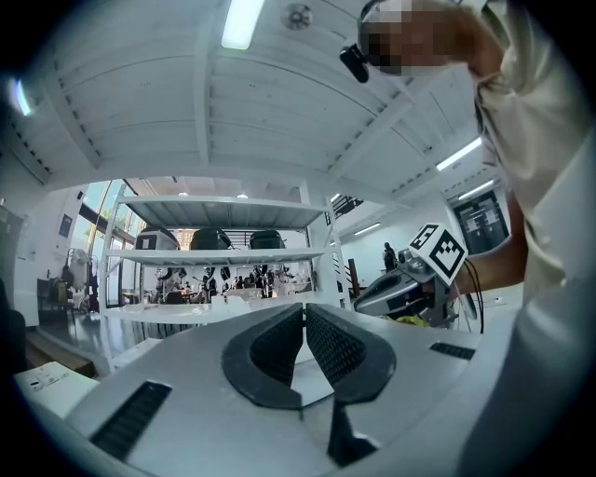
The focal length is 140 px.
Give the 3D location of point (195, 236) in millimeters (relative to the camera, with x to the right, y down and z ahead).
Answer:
(-931, -16, 1062)

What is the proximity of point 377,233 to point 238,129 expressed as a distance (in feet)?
16.63

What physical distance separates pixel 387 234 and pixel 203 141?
209.57 inches

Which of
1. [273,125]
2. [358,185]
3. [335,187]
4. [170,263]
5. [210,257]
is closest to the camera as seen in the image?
[210,257]

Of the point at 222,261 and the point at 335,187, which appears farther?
the point at 335,187

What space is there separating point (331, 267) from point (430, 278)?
1629 millimetres

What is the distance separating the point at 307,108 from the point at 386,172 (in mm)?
2065

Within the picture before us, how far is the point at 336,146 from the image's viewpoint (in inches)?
71.97

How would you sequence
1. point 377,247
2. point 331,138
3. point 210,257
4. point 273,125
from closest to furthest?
point 210,257
point 273,125
point 331,138
point 377,247

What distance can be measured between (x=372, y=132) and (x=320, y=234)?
4.994 ft

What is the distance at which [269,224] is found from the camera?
1672 millimetres

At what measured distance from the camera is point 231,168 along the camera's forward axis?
1.65 m

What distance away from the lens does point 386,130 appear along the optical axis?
4.466 ft

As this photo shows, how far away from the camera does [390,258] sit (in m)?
3.87

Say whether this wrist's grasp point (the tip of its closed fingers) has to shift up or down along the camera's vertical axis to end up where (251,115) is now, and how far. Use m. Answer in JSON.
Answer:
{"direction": "up", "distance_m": 1.426}

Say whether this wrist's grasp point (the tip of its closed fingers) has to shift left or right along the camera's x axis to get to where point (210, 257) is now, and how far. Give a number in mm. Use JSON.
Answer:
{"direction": "left", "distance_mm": 625}

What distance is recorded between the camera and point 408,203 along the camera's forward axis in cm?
371.1

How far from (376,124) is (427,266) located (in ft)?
6.68

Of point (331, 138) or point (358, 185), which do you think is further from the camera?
point (358, 185)

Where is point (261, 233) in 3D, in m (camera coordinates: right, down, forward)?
(-0.384, -0.045, 1.310)

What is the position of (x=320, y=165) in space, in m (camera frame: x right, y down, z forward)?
(0.321, -1.213, 2.181)

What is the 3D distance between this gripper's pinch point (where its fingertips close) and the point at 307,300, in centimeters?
120.8

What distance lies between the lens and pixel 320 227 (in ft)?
6.24

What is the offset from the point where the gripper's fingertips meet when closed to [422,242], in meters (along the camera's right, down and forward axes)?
(0.212, -0.045, 0.101)

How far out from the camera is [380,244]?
470.1cm

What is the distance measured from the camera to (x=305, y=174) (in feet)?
7.00
